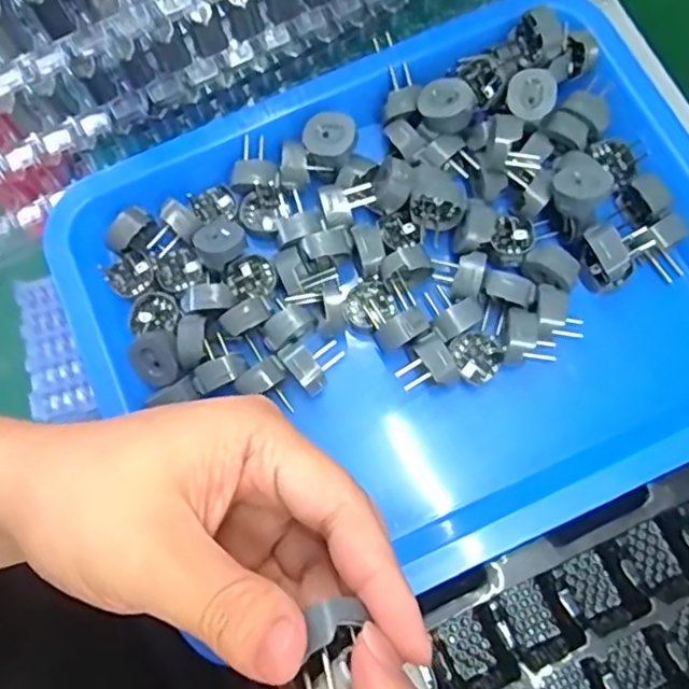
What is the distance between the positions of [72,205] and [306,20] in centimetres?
15.5

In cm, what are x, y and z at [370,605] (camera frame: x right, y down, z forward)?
(0.7, 7.3, 18.1)

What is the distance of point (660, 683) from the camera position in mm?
294

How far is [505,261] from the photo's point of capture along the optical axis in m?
0.34

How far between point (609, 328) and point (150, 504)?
25.8cm

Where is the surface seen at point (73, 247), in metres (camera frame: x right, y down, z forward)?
(-0.147, -0.053, 0.348)

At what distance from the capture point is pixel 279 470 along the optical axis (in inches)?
7.86

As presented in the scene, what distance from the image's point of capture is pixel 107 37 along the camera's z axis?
0.28m

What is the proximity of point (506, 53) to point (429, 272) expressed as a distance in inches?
4.93

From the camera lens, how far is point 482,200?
1.119 feet

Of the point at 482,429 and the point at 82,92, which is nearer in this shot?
the point at 82,92

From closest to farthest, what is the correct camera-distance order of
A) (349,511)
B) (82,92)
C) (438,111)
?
1. (349,511)
2. (82,92)
3. (438,111)

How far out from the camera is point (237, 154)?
356 millimetres

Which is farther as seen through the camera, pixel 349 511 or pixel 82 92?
pixel 82 92

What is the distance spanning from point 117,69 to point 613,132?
25.7 centimetres

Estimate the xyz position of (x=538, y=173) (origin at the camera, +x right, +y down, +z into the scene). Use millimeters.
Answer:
(101, -89, 334)

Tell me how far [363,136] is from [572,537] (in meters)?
0.24

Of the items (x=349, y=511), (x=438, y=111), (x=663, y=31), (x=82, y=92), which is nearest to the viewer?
(x=349, y=511)

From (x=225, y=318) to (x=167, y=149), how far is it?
102 mm

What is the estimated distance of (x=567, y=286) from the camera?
1.076 feet

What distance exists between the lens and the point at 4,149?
0.32 metres

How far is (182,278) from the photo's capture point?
0.35m
